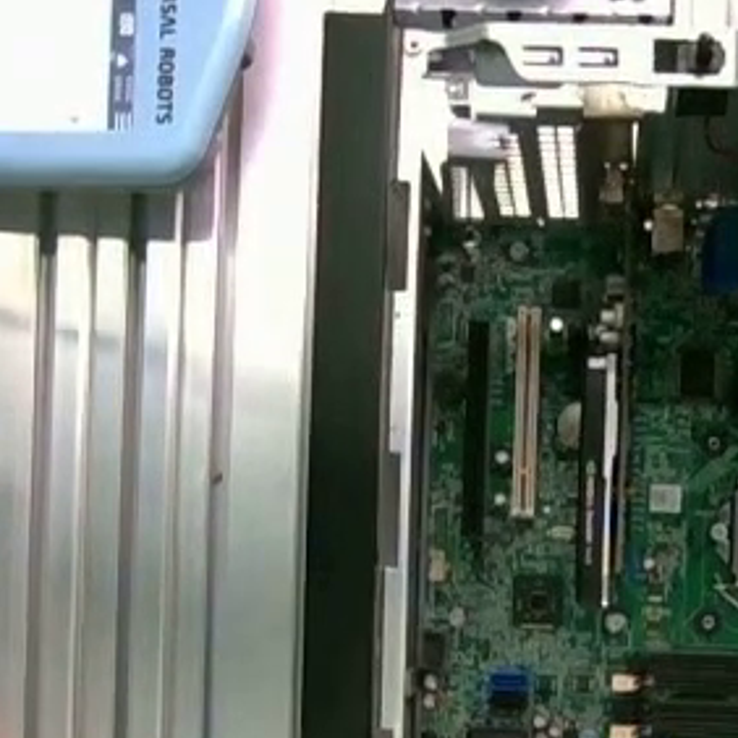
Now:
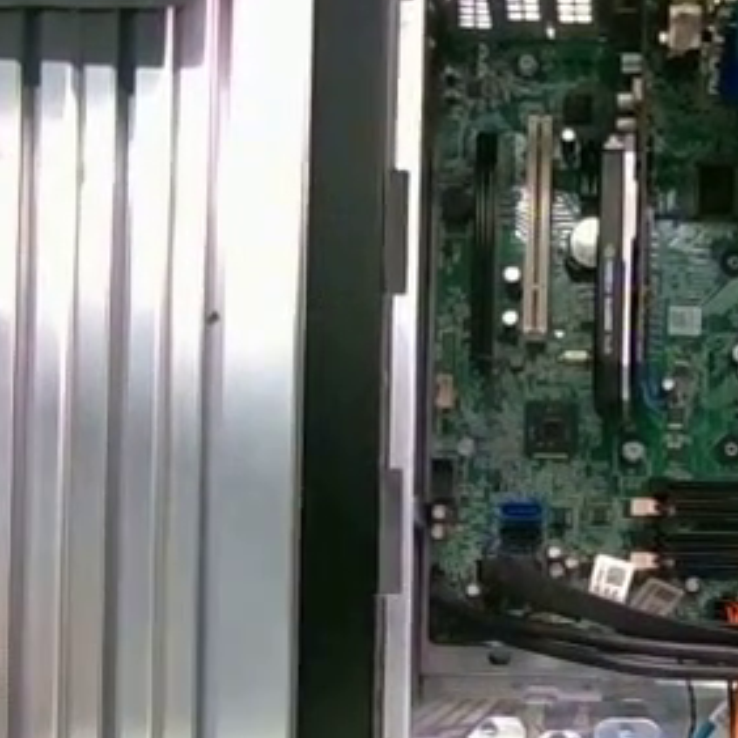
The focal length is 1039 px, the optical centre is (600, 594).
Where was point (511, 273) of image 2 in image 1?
[501, 455]
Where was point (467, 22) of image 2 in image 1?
[460, 212]
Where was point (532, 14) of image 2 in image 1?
[522, 209]
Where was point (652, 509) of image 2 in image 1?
[632, 684]
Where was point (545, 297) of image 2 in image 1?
[533, 477]
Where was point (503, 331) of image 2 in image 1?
[493, 507]
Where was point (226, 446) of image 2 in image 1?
[230, 604]
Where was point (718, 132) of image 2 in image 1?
[699, 318]
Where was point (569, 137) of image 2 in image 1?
[557, 326]
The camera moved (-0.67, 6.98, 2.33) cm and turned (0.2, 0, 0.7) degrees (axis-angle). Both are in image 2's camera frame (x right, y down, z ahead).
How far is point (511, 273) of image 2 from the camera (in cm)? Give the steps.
Match in image 1: (501, 455)
Lens distortion: small
With the camera's turn undone = (501, 455) rotated by (-0.2, 0, -0.7) degrees = (499, 460)
Disparity in y = 460 - 273 = 187 px
Pixels from centre = 460 - 594 = -134 px
Depth = (focal length * move down - pixels from centre * move ahead) / disparity = (1039 * 6.98 - (-134) * 2.33) / 187 = (7252.22 - (-312.22)) / 187 = 7564.44 / 187 = 40.5 cm
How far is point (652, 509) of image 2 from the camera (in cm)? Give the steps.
Match in image 1: (632, 684)
Lens distortion: small
With the camera's turn undone = (632, 684) rotated by (-0.2, 0, -0.7) degrees = (633, 687)
Disparity in y = 687 - 509 = 178 px
Pixels from centre = 687 - 594 = 93 px
Depth = (focal length * move down - pixels from centre * move ahead) / disparity = (1039 * 6.98 - 93 * 2.33) / 178 = (7252.22 - 216.69) / 178 = 7035.53 / 178 = 39.5 cm
